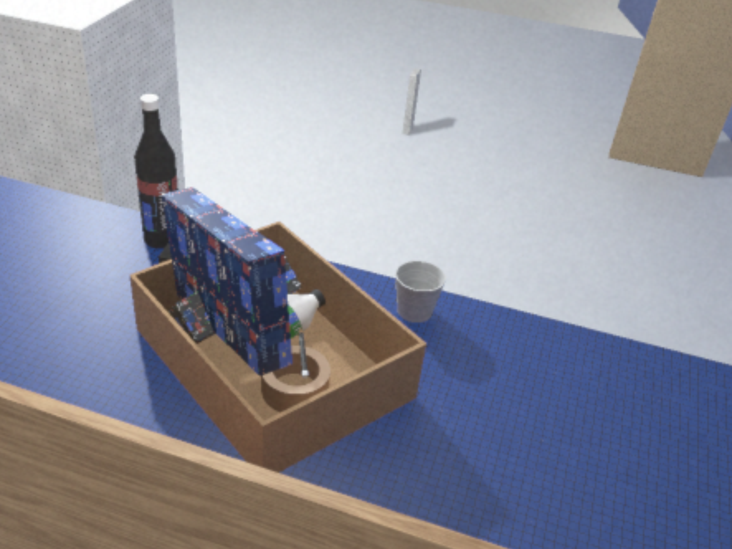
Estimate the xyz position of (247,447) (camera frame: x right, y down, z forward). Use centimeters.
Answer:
(-17.3, 25.1, 113.3)

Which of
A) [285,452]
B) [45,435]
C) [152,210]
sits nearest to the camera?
[45,435]

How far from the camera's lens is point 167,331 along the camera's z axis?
1.237m

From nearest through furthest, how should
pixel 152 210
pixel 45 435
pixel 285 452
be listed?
pixel 45 435
pixel 285 452
pixel 152 210

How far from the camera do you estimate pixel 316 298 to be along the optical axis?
1311 millimetres

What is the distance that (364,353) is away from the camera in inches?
53.64

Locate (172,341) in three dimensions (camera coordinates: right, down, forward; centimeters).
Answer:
(-30.6, 10.6, 123.4)

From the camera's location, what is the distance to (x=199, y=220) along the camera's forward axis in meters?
1.157

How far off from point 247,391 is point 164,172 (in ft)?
1.510

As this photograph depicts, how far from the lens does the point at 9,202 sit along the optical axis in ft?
5.382

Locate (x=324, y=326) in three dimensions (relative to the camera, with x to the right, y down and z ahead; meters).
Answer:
(-0.075, 0.093, 1.410)

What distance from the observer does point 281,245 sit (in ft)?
4.812

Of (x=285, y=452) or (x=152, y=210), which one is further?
(x=152, y=210)

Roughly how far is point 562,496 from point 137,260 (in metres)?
0.886

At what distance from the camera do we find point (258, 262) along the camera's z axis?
1049mm

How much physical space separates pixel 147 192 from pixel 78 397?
17.05 inches

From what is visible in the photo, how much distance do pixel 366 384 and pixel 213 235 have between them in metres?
0.311

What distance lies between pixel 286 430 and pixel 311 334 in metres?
0.310

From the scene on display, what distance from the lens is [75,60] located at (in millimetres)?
2236

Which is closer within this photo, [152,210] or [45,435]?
[45,435]

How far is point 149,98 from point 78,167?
1.177 m

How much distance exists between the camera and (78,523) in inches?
37.83
